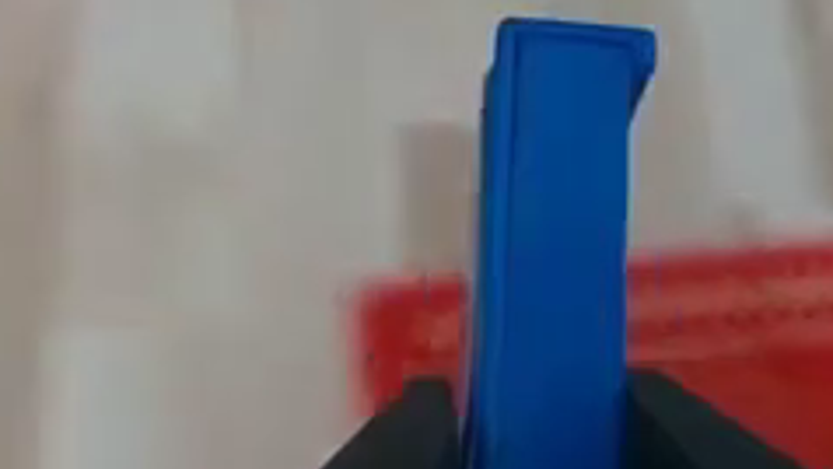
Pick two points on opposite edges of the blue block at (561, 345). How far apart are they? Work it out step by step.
True span ≈ 1.4 cm
Edges: (471, 342), (625, 348)
Apparent span = √((625 − 471)² + (348 − 342)²) = 154 px
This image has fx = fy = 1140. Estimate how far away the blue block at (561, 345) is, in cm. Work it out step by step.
Depth = focal length × true span ÷ apparent span = 1140 × 1.4 ÷ 154 = 10.4 cm
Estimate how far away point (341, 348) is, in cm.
28.5
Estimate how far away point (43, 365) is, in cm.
27.3
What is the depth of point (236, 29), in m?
0.319
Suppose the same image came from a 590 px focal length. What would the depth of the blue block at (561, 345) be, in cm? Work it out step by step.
Depth = focal length × true span ÷ apparent span = 590 × 1.4 ÷ 154 = 5.4 cm
